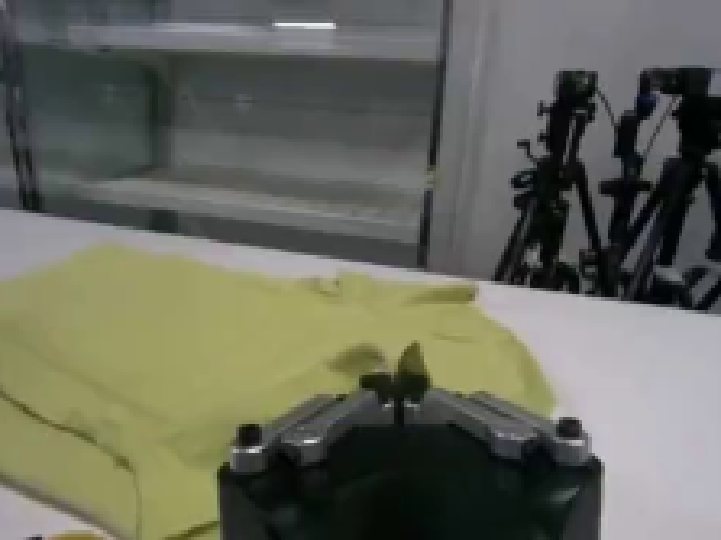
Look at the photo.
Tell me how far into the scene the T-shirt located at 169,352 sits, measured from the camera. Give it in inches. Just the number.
14.8
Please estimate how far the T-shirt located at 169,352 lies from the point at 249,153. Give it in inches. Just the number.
47.9
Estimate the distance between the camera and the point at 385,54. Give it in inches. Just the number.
38.1
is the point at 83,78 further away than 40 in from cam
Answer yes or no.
Yes.
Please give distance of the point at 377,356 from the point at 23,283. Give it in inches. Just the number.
14.6
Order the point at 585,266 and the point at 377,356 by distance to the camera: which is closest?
point at 377,356
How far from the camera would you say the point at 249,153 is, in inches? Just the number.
59.2
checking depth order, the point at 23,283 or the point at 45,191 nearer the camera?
point at 23,283
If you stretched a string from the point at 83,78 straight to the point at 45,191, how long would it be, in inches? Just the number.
11.9
